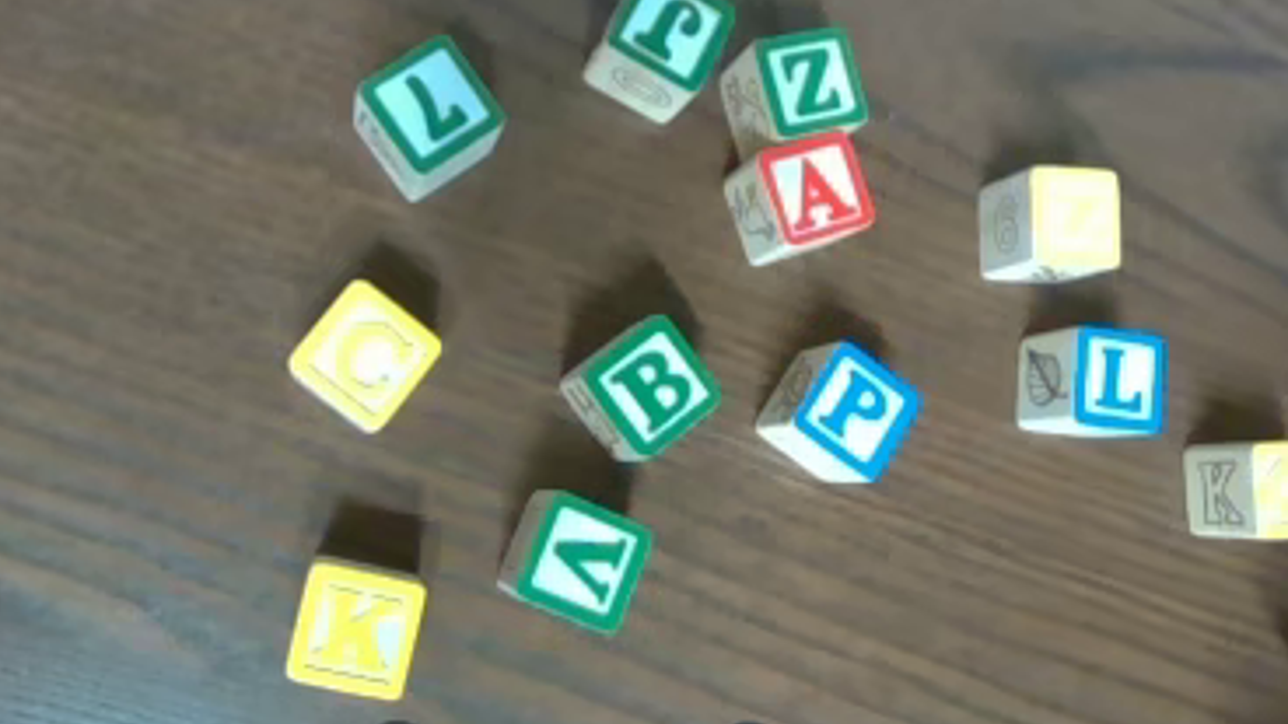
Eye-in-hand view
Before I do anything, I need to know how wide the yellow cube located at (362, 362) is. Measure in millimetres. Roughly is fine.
about 31 millimetres
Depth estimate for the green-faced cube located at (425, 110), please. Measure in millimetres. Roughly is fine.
about 304 millimetres
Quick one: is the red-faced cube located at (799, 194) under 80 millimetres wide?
yes
